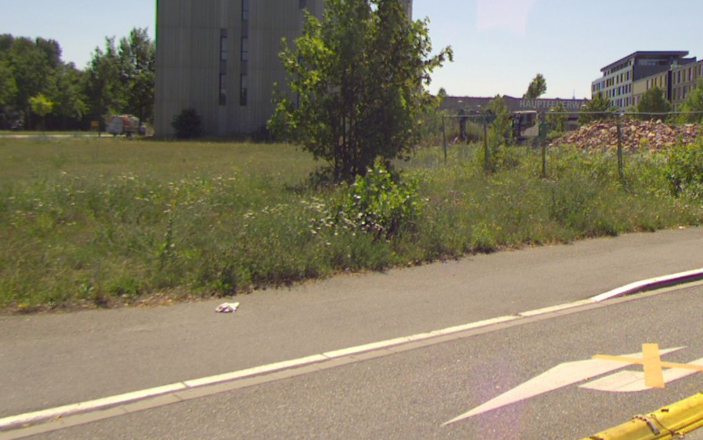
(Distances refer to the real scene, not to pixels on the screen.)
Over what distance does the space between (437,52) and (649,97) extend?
65353 millimetres

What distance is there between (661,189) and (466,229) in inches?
244

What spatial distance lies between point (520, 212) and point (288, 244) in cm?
388

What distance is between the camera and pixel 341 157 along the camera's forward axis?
1710 centimetres

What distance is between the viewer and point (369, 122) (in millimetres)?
16792

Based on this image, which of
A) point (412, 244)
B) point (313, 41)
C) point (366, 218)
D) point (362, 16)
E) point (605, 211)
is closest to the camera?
point (412, 244)

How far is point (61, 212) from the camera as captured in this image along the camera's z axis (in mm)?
10592

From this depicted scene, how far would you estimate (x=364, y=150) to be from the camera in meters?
16.8

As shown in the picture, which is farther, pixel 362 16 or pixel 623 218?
pixel 362 16

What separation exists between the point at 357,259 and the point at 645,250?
12.7ft

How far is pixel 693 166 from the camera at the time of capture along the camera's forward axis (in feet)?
46.5

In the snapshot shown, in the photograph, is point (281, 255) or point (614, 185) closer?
point (281, 255)

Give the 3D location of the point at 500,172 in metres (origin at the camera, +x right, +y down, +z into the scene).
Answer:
(4.19, -1.25, 20.38)

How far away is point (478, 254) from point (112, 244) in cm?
417

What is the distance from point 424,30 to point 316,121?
3.30 meters

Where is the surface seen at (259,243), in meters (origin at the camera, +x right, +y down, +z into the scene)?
(-0.93, 0.22, 7.91)

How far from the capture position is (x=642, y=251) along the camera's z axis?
360 inches

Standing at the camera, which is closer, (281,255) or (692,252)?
(281,255)

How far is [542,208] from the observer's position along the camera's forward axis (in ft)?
38.1

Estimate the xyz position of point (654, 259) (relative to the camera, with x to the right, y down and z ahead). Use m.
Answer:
(3.64, 0.47, 8.59)

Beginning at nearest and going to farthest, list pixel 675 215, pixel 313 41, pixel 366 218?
pixel 366 218
pixel 675 215
pixel 313 41

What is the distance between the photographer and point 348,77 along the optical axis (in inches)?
643

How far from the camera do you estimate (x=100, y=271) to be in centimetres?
691
